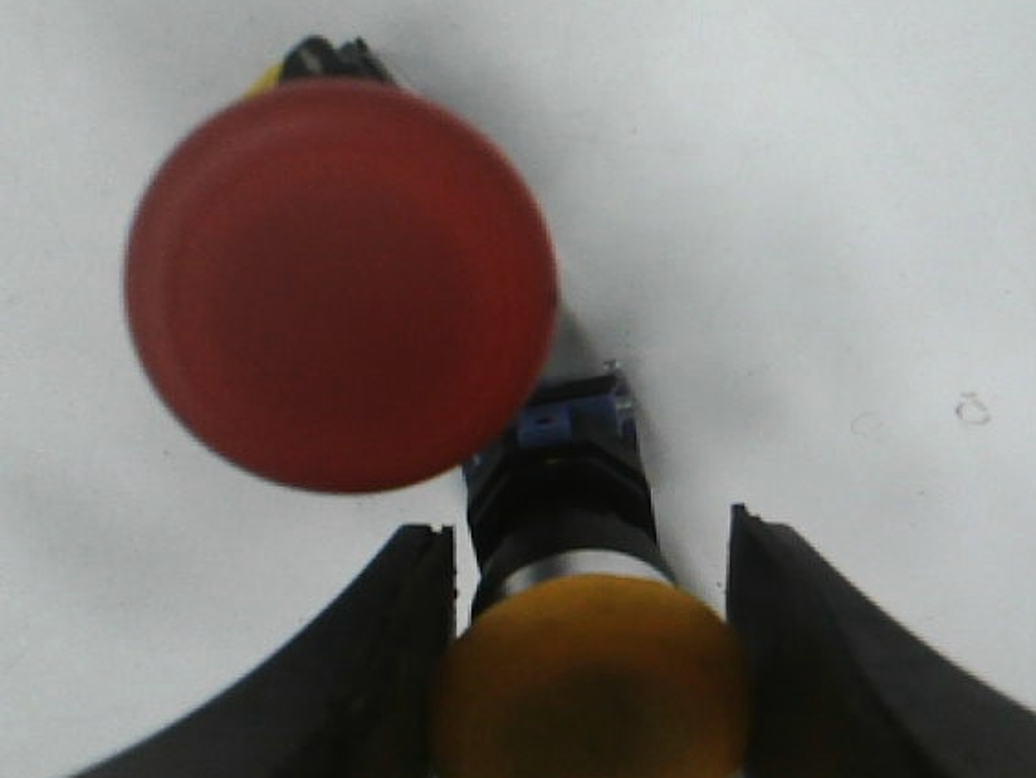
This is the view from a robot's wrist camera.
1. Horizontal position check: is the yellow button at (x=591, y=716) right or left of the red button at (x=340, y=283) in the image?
right
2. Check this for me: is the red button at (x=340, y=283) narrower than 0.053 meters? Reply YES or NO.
YES
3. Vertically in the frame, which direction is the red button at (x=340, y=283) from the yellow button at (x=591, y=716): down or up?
up
